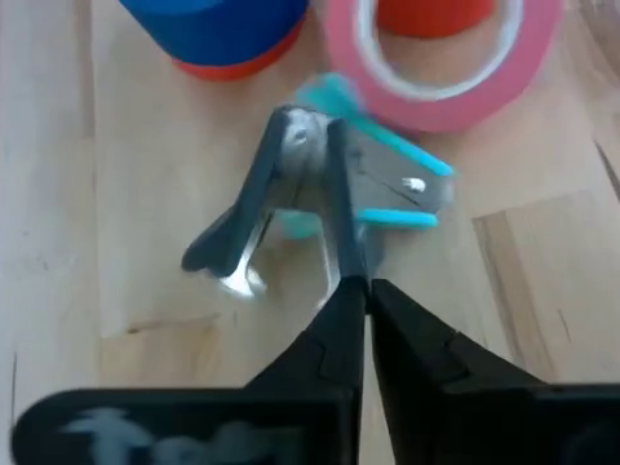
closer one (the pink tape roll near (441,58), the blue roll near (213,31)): the blue roll
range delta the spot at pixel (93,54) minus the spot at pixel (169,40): 5 centimeters
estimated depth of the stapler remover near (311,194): 13 centimeters
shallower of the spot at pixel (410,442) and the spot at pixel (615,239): the spot at pixel (410,442)
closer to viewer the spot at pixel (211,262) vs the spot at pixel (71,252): the spot at pixel (211,262)
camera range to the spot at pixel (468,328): 12 centimeters
